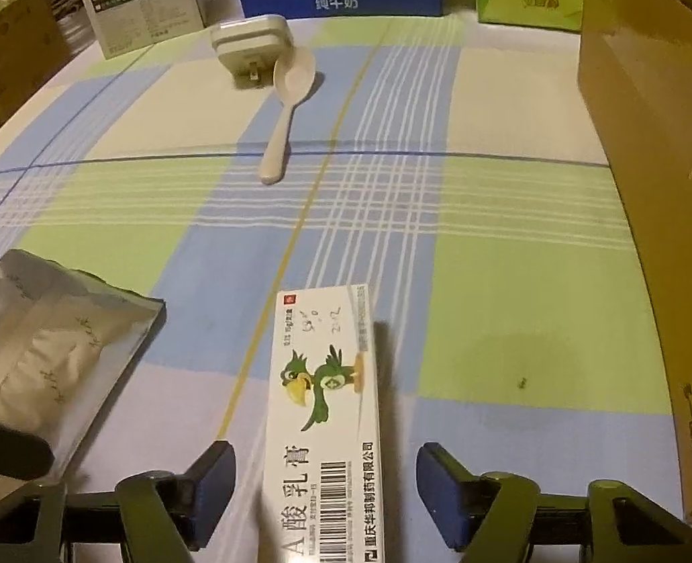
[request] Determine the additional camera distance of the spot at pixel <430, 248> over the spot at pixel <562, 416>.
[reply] Depth difference is 2.7 inches.
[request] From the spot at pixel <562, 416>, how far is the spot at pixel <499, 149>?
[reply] My estimate is 7.1 inches.
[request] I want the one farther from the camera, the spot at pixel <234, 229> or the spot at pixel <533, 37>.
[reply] The spot at pixel <533, 37> is deeper.
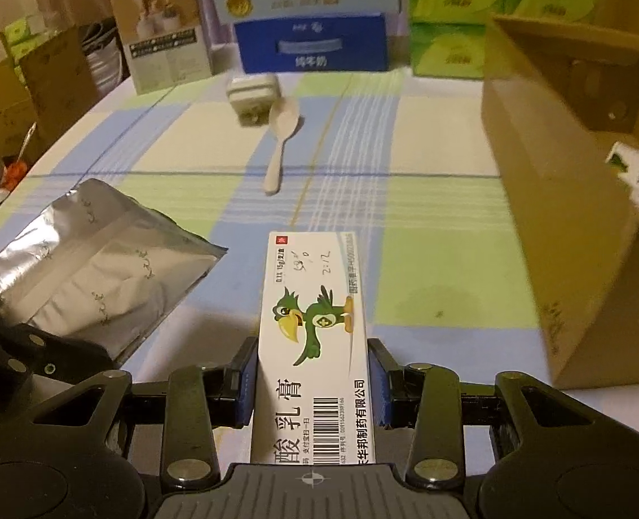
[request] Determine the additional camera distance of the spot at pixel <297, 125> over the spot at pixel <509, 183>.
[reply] Depth difference is 5.4 inches.
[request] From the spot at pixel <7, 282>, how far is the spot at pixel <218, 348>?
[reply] My estimate is 5.5 inches.
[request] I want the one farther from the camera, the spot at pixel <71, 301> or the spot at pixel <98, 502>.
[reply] The spot at pixel <71, 301> is deeper.
